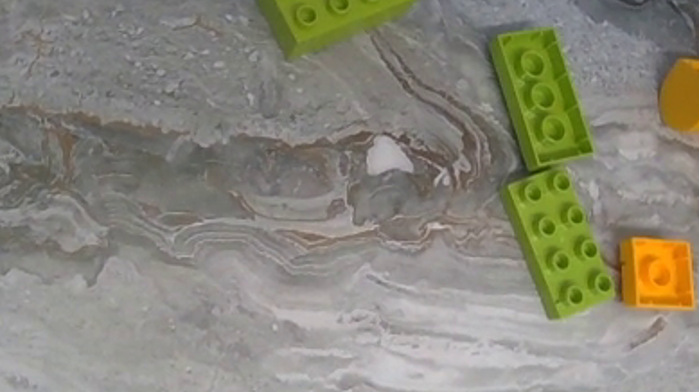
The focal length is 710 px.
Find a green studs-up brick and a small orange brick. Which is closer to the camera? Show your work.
Green studs-up brick: at (318, 2), depth: about 29.5 cm
Small orange brick: at (654, 265), depth: about 32.6 cm
Compare the depths: 29.5 < 32.6
Closer to the camera: green studs-up brick
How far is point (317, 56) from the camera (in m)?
0.31
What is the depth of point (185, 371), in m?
0.27
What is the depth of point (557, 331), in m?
0.32
